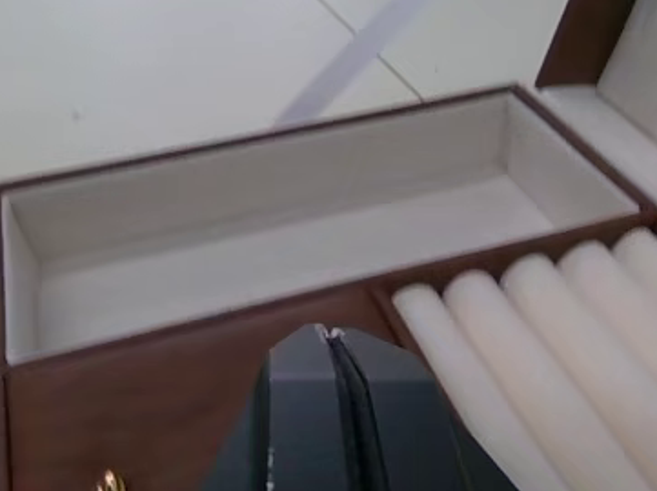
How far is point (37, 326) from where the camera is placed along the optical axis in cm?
17.6

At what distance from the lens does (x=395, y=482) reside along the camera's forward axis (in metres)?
0.06

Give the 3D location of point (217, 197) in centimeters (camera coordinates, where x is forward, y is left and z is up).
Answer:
(19.9, 3.1, 1.3)

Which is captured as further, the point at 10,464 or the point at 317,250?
the point at 317,250

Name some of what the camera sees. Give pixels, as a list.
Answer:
- cream ring rolls (612, 390)

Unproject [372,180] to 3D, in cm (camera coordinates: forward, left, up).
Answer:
(21.5, -1.3, 1.9)

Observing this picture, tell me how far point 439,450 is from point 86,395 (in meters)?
0.08

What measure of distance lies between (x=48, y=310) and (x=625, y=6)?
7.25 inches

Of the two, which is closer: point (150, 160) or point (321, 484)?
point (321, 484)

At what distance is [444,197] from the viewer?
0.23 meters

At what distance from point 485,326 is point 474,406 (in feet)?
0.07

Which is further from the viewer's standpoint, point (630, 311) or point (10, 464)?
point (630, 311)

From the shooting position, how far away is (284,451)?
6.5 cm

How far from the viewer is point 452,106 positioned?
21.1cm

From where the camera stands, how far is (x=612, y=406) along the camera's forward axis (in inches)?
5.24

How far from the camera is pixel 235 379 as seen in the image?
0.13m

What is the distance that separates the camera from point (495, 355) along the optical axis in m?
0.14
